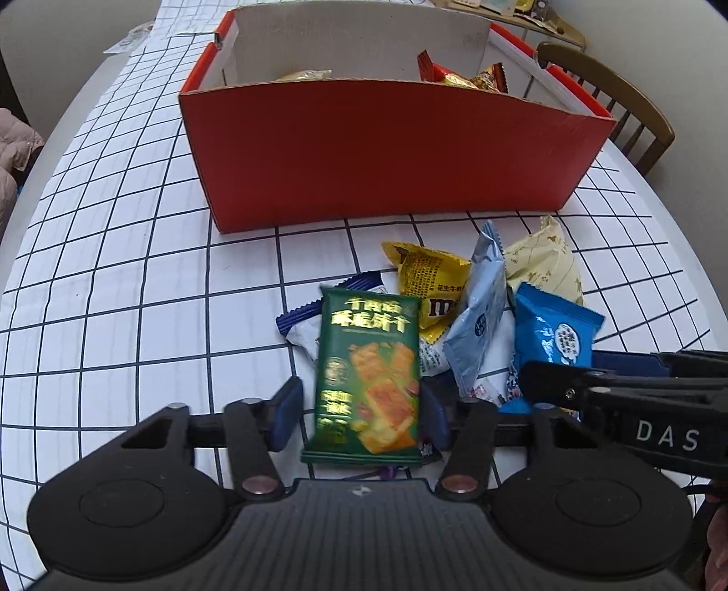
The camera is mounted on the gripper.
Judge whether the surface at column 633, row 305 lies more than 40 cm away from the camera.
No
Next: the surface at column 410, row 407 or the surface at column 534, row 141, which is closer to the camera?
The closer one is the surface at column 410, row 407.
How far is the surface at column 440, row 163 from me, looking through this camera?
19.1 cm or so.
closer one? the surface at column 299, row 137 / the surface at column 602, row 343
That's the surface at column 299, row 137.
